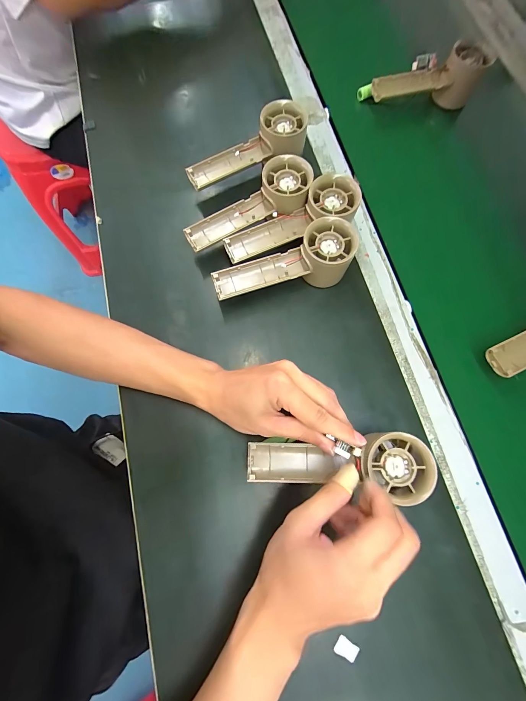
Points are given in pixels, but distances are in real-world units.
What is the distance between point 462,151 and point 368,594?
62.6cm

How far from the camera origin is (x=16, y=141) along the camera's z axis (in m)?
0.753

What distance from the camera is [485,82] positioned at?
41.8 centimetres

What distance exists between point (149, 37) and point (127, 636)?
900mm

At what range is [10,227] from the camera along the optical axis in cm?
151.1

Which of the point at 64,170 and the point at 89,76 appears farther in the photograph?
the point at 64,170

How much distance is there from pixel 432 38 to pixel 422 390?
5.390 ft

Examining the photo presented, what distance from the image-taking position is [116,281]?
32.5 cm

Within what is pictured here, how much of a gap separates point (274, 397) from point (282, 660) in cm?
18.2

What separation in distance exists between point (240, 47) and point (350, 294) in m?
0.610

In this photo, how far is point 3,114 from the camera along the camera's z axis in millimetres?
644

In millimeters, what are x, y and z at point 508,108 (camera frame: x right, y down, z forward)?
(376, -371, 447)

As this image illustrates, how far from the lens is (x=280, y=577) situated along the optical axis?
209 mm

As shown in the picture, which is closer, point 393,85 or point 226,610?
point 226,610

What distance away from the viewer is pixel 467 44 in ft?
1.276

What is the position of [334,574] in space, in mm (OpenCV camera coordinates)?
(46, 145, 188)

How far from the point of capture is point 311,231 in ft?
1.024

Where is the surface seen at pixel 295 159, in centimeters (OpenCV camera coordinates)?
(3.7, -21.5, 32.8)

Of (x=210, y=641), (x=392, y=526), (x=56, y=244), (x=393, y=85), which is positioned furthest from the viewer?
(x=56, y=244)

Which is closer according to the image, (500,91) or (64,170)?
(500,91)

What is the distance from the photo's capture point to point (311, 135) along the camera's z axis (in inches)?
16.15

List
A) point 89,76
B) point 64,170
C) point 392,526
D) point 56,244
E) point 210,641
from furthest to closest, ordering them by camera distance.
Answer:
point 56,244, point 64,170, point 89,76, point 210,641, point 392,526

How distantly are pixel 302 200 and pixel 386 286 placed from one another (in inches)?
5.55
